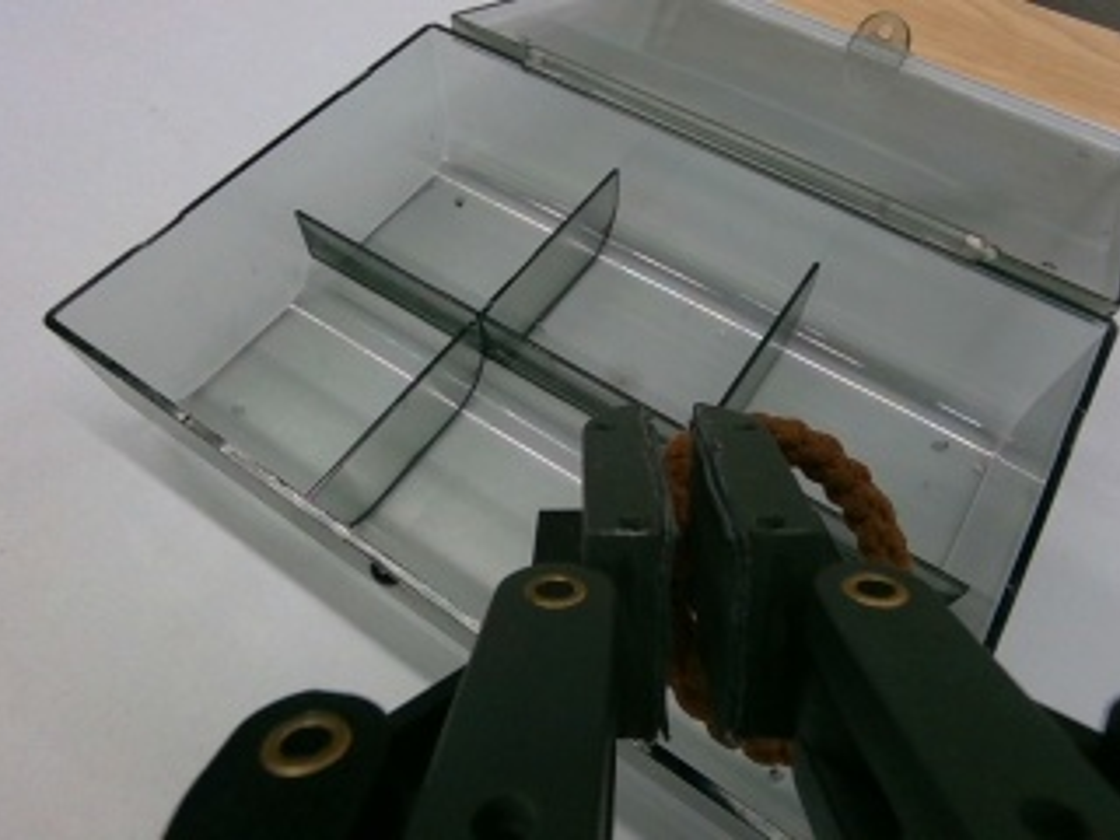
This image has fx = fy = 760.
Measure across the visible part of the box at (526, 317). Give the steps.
Real size ≈ 21.3 cm
Endpoints: (54, 311), (1111, 325)
Size in the image = √((1111 - 54)² + (325 - 311)²) = 1057 px
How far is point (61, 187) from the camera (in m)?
0.23
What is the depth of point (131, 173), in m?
0.23
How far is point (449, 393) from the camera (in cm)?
18.0
